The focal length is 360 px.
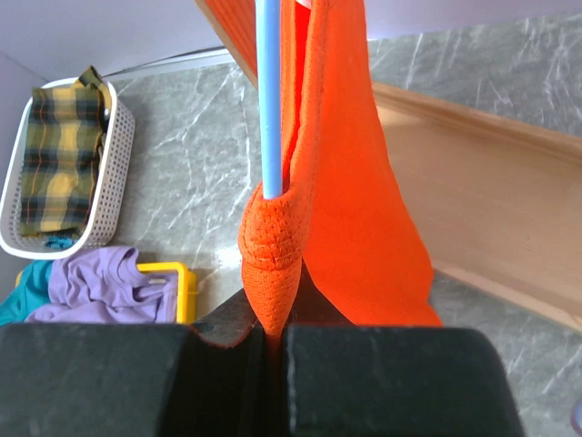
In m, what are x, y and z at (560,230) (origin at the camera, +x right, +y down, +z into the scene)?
(0.366, 0.019, 0.492)

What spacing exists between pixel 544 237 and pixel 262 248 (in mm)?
547

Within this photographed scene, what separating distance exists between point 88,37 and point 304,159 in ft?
2.711

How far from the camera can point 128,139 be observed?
71.9cm

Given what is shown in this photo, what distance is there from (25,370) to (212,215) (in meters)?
0.639

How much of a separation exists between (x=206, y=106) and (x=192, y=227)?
0.795 feet

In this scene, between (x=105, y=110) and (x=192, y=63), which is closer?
(x=105, y=110)

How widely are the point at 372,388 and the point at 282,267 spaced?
54mm

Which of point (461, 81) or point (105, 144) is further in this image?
point (105, 144)

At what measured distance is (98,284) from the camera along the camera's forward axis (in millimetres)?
617

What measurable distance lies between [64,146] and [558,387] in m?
0.908

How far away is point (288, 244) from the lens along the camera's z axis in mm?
81

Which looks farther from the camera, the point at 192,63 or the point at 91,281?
the point at 192,63

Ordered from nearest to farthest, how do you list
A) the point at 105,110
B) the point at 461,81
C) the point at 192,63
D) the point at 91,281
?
the point at 461,81
the point at 91,281
the point at 105,110
the point at 192,63

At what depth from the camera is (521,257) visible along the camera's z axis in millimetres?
499

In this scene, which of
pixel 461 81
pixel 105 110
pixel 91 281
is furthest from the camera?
pixel 105 110

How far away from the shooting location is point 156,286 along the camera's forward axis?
626 mm

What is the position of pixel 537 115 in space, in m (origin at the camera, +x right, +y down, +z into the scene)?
(0.363, -0.154, 0.535)

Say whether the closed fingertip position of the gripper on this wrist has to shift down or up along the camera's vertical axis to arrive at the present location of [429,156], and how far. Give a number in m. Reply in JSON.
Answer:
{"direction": "up", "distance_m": 0.114}

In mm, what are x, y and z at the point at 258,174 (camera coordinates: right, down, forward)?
(-71, -77, 647)

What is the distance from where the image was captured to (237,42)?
1.094 ft

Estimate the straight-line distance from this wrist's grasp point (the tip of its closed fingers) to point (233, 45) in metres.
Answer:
0.262

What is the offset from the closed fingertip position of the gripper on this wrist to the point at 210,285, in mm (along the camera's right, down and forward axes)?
(-149, 102, 480)

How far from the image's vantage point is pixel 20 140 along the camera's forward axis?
717 millimetres

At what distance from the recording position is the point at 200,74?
2.399 feet

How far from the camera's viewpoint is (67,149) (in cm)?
69.2

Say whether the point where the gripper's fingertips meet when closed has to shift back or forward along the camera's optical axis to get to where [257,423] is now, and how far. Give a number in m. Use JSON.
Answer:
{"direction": "back", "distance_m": 0.075}
